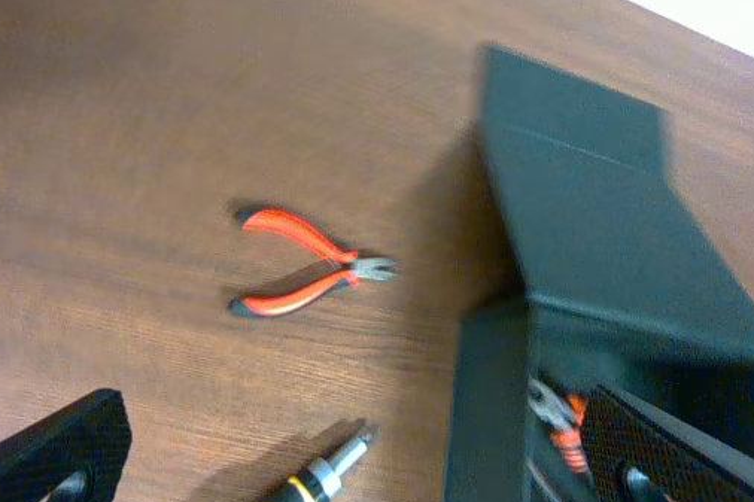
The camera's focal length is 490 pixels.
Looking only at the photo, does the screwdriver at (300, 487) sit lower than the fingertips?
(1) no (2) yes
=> (2)
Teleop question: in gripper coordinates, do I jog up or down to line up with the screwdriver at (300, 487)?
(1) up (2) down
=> (2)
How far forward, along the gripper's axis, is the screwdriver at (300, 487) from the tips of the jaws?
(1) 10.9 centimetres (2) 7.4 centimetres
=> (1)
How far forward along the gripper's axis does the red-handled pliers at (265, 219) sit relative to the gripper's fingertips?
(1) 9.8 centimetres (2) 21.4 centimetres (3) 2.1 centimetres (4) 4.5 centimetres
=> (2)
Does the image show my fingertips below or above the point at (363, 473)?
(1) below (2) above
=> (2)
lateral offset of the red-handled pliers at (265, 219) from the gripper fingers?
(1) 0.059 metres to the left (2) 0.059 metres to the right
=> (1)
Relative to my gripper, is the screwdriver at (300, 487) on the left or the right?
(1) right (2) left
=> (2)
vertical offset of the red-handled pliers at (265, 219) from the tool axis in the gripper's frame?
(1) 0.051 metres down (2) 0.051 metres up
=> (1)
